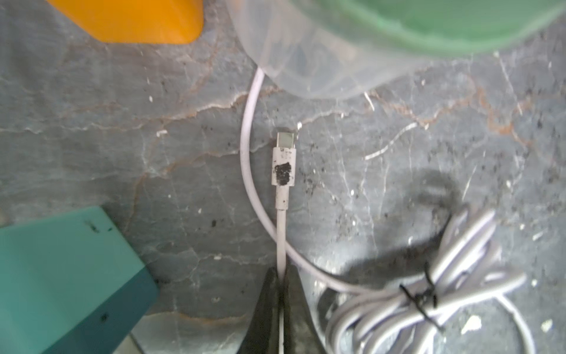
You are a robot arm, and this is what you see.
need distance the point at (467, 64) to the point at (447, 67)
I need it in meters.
0.012 m.
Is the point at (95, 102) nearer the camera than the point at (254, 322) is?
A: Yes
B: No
B
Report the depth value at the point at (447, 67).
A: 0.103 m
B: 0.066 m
A
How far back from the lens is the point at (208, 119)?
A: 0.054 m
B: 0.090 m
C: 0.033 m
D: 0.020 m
B
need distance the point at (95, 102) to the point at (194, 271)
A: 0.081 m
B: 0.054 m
A
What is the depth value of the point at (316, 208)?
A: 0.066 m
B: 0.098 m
B
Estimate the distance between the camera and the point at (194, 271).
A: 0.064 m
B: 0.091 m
B
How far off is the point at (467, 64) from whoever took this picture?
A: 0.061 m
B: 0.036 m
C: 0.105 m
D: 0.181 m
C
